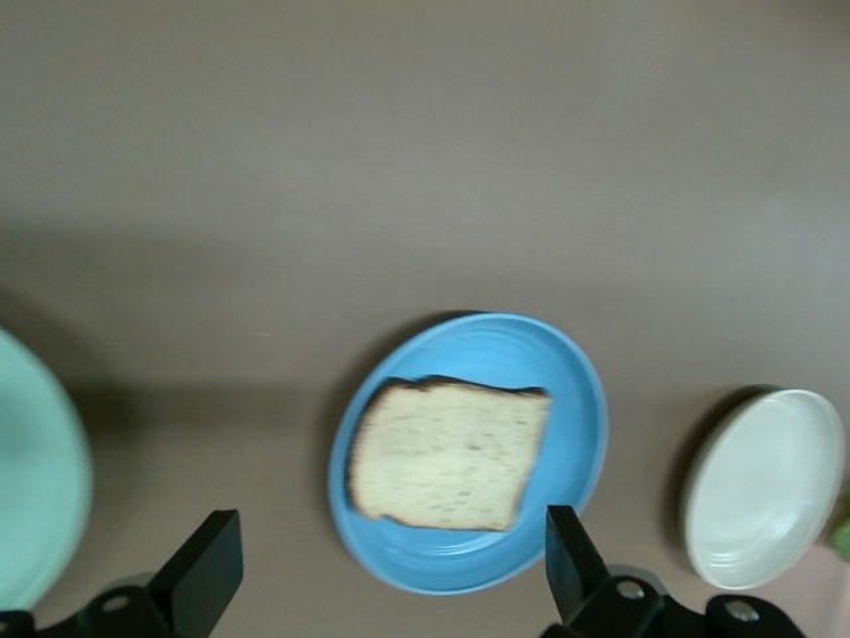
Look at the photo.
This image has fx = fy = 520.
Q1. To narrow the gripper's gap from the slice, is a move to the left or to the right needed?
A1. Right

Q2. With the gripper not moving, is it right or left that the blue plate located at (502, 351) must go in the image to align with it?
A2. Left

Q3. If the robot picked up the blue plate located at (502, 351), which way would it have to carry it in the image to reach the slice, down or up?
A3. Down

